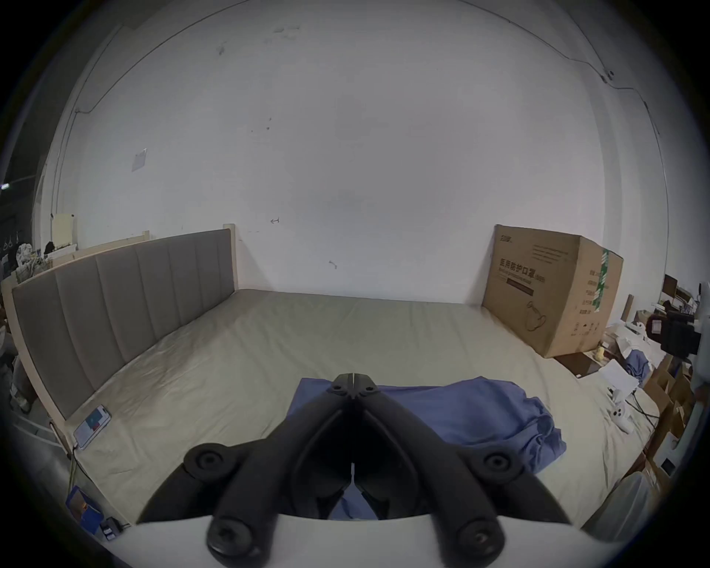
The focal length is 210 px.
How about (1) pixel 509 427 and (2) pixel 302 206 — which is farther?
(2) pixel 302 206

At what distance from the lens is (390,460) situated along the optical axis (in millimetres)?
61

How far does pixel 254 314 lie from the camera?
0.835 meters

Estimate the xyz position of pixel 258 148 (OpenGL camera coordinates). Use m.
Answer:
(-0.541, 0.762, -0.931)

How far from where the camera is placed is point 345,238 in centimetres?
108.0

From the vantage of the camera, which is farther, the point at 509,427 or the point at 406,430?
the point at 509,427

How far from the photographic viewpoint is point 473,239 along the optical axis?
1059mm

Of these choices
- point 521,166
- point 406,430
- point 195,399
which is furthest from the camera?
point 521,166

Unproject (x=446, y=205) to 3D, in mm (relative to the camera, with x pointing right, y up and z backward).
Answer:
(486, 426, -1011)

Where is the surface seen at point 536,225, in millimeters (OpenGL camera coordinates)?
(1183, 389, -1002)

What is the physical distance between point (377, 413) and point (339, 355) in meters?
0.575

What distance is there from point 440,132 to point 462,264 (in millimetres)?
756

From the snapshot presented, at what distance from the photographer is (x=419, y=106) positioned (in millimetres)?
842

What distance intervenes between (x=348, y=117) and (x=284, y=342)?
1.119 meters

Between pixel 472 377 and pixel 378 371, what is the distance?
0.934 ft

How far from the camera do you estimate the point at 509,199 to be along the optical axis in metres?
0.971

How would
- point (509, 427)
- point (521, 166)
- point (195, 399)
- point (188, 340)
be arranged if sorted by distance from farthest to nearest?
1. point (521, 166)
2. point (188, 340)
3. point (195, 399)
4. point (509, 427)

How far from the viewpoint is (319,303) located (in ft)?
3.308

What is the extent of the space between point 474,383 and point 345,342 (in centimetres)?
42.6

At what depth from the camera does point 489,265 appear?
110.2cm

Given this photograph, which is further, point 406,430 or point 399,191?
point 399,191

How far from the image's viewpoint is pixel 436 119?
0.862m

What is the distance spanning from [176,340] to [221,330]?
180 millimetres
